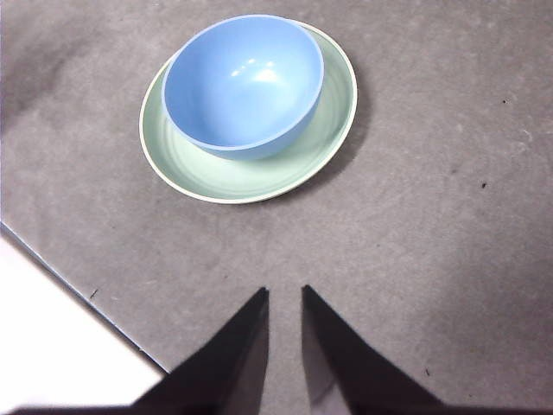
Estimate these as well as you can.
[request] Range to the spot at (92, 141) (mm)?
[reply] It's 401 millimeters away.
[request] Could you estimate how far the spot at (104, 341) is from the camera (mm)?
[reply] Around 313 millimeters.
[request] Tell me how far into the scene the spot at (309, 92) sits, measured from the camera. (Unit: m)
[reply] It's about 0.350 meters away.
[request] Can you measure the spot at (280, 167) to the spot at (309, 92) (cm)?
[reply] Around 7.3 centimeters, point to point.
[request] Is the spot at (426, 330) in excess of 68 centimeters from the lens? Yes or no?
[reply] No.
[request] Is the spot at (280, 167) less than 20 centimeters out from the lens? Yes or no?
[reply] No.
